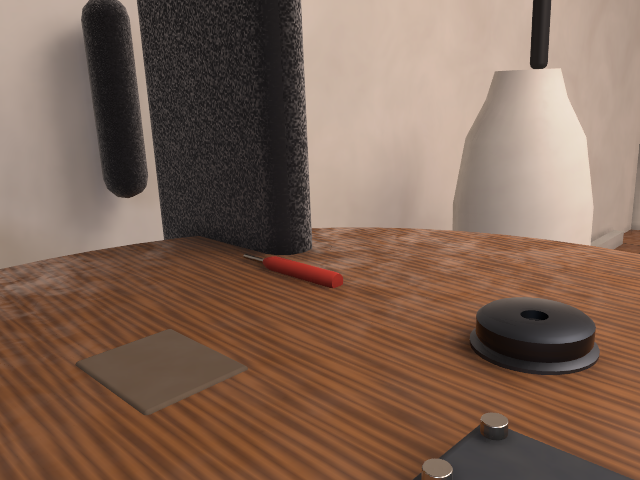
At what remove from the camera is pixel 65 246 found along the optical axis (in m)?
1.242

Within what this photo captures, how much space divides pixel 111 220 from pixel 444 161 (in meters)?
1.336

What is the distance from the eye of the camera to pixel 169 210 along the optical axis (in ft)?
3.349

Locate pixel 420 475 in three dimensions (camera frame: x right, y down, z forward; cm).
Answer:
(5.4, 12.8, 31.5)

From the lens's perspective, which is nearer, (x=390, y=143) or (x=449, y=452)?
(x=449, y=452)

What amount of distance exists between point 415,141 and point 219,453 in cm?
179.5

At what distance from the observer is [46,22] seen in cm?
114.6

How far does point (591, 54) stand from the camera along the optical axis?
3.033 m

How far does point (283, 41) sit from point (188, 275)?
0.333m

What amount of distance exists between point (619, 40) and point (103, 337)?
352.0 centimetres

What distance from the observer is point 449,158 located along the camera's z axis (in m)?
2.238

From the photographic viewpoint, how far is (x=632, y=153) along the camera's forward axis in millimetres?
3730

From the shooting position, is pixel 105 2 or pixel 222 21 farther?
pixel 105 2

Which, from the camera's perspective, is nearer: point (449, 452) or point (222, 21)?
point (449, 452)

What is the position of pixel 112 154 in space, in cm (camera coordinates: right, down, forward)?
(-41.5, -17.1, 116.3)

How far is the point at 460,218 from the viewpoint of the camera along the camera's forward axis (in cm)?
154.5

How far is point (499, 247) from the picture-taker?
2.730 feet

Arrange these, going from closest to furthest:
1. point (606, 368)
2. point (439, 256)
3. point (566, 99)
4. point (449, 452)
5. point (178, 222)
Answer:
point (449, 452), point (606, 368), point (439, 256), point (178, 222), point (566, 99)

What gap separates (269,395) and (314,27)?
4.560 ft

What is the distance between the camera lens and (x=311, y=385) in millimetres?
472

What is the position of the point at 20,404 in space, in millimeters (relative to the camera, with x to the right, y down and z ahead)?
(-238, 131, 462)

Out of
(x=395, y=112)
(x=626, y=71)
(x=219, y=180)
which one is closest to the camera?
(x=219, y=180)

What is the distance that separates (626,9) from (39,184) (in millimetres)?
3330
